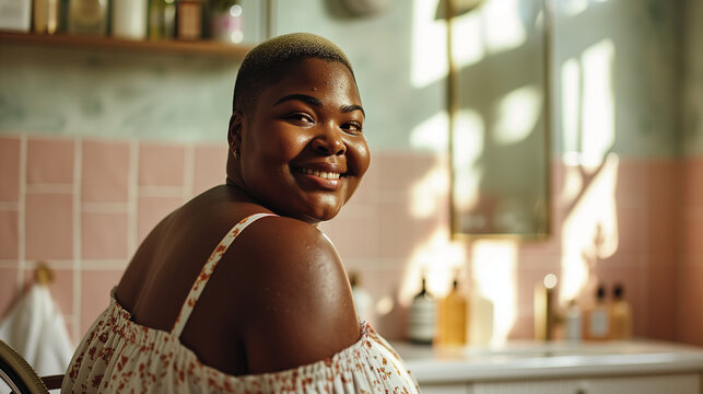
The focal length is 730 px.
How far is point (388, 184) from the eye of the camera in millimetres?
2387

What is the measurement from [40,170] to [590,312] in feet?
5.83

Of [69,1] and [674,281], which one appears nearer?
[69,1]

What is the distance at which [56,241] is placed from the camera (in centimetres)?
212

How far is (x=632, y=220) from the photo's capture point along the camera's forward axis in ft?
8.59

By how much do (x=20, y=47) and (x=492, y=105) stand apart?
4.85ft

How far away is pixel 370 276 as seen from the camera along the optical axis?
2367 millimetres

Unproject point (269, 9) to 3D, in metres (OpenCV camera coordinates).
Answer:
(-0.25, -0.58, 2.25)

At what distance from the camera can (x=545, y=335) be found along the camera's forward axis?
2.44 metres

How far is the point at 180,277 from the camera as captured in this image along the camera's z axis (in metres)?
0.70

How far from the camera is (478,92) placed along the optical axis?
2.45 m

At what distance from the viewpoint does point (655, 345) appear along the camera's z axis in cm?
242

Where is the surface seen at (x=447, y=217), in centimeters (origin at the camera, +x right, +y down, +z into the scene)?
(32, 7, 243)

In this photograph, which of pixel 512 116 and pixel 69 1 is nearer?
pixel 69 1

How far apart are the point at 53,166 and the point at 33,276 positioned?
32cm

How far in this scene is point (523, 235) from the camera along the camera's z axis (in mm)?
2496

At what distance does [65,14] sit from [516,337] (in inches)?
68.7

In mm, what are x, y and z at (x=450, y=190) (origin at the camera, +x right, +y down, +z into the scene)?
(329, -20, 2432)

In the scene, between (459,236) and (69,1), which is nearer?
(69,1)

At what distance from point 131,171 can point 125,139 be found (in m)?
0.10

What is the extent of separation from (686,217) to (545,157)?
0.60m
